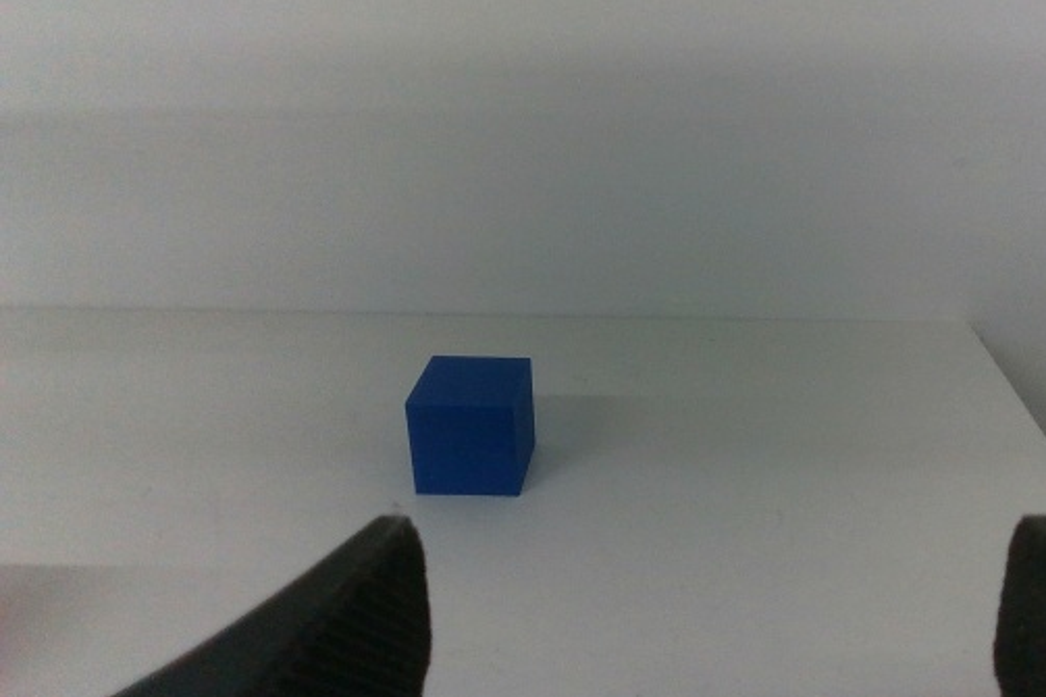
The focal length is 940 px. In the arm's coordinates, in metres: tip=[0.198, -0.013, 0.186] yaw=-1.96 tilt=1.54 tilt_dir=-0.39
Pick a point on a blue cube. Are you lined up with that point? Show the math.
Blue cube: at (468, 425)
Going straight down, the gripper lands: below the image
Error right in the image ≈ -0.098 m
Error up in the image ≈ 0.293 m
Image right, in the arm's axes = (cos(yaw), sin(yaw)) = (cos(-1.96), sin(-1.96)) = (-0.379, -0.925)
Image up, in the arm's axes = (-sin(yaw), cos(yaw)) = (0.925, -0.379)
Move = error right × image right + error up × image up = -0.098 × (-0.379, -0.925) + 0.293 × (0.925, -0.379) = (0.308, -0.020) m
Goal = tip + move = (0.198, -0.013) + (0.308, -0.020) = (0.506, -0.033) m
Length of the move = √(0.308² + (-0.020)²) = 0.309 m
Lined up (within 0.02 m)? 0.309 ≥ 0.02, so no
